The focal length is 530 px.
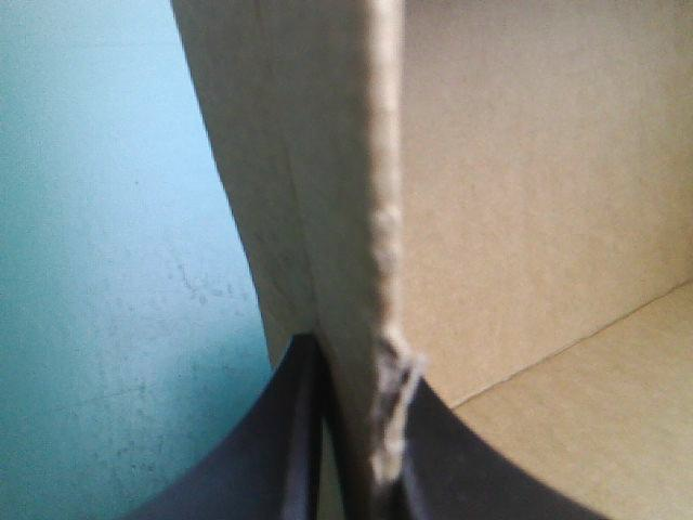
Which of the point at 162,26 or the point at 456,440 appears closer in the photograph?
the point at 456,440

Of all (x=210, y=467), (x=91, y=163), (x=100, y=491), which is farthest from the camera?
(x=91, y=163)

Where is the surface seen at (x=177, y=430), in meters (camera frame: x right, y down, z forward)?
(-0.103, 0.123, 0.337)

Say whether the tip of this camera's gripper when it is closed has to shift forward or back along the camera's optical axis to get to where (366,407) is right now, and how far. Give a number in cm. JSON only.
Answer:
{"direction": "back", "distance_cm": 3.1}

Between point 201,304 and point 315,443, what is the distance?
309 millimetres

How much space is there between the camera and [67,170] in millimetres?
387

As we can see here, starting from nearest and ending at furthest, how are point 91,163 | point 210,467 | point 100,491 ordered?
point 210,467 → point 100,491 → point 91,163

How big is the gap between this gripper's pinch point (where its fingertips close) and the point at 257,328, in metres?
0.270

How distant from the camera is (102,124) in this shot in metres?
0.411

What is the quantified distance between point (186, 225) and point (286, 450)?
1.129 feet

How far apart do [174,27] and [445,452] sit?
18.91 inches

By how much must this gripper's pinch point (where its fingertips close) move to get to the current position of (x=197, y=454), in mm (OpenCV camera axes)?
(-91, 106, 215)

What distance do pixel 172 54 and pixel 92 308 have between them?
22.9cm

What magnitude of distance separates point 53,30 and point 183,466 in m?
0.348

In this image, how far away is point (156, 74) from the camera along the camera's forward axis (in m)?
0.446

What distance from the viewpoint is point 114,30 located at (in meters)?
0.451

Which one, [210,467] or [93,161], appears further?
[93,161]

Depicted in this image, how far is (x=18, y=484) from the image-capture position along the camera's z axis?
11.83 inches

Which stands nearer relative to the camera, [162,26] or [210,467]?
[210,467]

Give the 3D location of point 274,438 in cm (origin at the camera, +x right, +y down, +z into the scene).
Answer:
(-1.0, 2.9, 7.7)

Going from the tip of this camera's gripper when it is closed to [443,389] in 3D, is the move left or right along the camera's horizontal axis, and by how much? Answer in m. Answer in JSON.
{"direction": "right", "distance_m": 0.039}

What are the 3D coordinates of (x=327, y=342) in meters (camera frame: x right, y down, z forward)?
(-0.003, 0.021, 0.101)

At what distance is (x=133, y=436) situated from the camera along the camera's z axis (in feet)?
1.077

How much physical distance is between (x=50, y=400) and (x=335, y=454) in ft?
0.909

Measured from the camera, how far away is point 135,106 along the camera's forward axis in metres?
0.426

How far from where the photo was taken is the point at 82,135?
0.402m

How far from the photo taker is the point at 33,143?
1.270 ft
